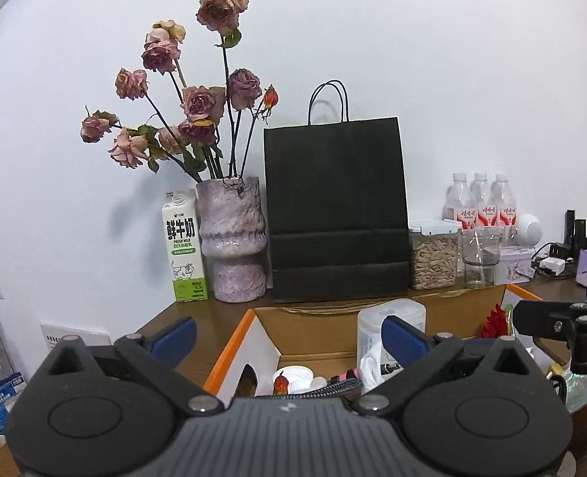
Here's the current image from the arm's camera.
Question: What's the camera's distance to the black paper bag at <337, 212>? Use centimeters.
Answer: 52.3 cm

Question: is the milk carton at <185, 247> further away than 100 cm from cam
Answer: no

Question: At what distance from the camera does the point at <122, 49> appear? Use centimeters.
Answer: 61.8 cm

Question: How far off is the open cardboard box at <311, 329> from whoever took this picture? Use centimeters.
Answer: 32.9 cm

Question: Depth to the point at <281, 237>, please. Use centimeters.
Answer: 53.9 cm

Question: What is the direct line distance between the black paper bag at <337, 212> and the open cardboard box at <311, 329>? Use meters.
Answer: 0.254 m

